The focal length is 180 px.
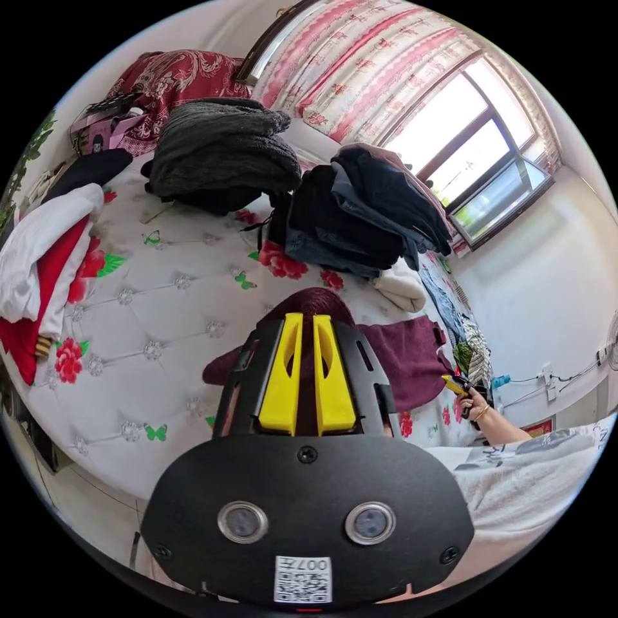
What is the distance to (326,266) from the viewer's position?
0.610m

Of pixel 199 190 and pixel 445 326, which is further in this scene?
pixel 445 326

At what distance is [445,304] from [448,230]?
3.797 ft

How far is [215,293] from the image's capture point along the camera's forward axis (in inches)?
14.25

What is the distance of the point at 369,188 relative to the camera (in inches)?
12.44

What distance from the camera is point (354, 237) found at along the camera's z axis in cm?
47.4

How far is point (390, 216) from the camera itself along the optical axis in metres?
0.362

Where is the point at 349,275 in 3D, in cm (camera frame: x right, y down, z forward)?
(14.6, -14.5, 66.2)

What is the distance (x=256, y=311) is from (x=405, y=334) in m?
0.591

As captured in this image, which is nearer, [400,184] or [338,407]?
[338,407]

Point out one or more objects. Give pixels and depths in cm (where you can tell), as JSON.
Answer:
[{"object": "bed", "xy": [147, 309], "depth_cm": 26.4}, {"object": "window", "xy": [480, 138]}, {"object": "dark red patterned pillow", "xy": [177, 74]}]

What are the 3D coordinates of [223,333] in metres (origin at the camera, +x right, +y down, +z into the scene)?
(-0.172, 0.038, 0.334)

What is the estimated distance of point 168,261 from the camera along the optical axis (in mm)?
329

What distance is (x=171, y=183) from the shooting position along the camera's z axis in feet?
0.941

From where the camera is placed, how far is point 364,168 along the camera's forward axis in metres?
0.307

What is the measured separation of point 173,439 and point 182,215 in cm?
54.6

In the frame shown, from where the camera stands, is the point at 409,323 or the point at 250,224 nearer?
the point at 250,224

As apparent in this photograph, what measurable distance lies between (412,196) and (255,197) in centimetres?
44.3
